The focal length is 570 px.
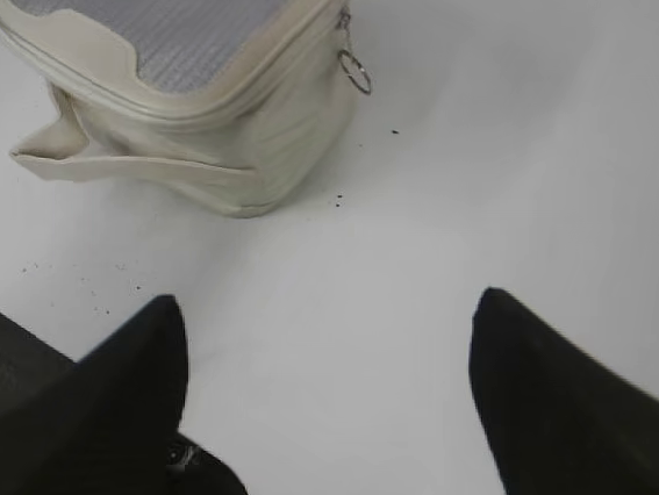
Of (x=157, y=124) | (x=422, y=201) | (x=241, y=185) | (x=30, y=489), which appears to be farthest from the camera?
(x=422, y=201)

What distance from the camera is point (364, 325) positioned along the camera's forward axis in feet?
1.201

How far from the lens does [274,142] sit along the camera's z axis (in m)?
0.310

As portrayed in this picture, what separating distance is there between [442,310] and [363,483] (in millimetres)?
113

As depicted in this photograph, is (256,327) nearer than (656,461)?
No

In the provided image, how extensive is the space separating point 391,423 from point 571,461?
0.280m

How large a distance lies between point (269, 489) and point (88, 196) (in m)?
0.232

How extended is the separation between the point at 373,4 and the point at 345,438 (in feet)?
1.050

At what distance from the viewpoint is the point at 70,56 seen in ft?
0.896

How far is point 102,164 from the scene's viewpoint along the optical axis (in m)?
0.332

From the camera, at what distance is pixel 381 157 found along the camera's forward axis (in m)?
0.400

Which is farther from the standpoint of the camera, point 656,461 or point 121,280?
point 121,280

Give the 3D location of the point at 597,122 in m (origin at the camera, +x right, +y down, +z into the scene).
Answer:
(0.189, -0.088, 0.398)

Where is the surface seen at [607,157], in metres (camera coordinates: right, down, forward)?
(0.191, -0.062, 0.390)

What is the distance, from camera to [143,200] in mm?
403

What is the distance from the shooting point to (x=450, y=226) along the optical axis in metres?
0.382

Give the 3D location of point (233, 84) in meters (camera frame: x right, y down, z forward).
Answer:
(-0.044, -0.074, 0.257)

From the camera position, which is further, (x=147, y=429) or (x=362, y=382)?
(x=362, y=382)

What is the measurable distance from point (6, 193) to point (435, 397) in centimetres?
32.8

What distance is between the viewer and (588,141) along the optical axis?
0.394 meters

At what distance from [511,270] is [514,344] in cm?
28.6

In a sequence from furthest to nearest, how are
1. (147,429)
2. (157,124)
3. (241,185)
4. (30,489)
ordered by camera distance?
(241,185) → (157,124) → (147,429) → (30,489)

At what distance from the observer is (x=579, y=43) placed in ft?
1.371
